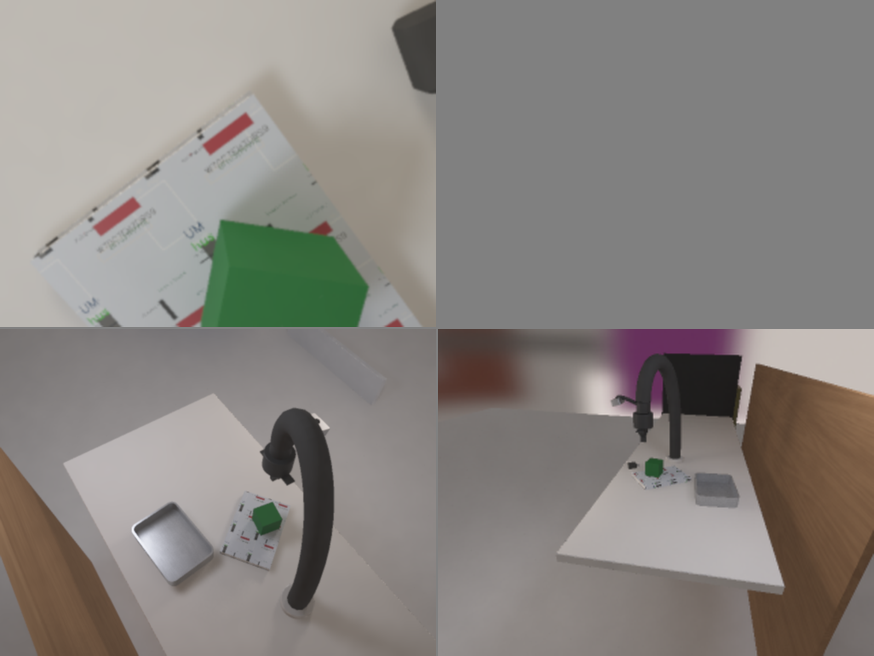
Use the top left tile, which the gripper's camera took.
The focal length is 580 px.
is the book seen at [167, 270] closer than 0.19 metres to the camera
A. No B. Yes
A
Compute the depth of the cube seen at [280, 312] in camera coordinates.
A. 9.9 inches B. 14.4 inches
A
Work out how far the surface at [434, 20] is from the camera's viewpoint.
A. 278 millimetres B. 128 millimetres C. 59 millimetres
A
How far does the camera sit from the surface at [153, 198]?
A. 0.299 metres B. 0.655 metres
A
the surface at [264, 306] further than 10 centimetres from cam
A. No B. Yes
B
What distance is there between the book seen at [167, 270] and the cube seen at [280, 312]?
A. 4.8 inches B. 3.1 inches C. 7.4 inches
B
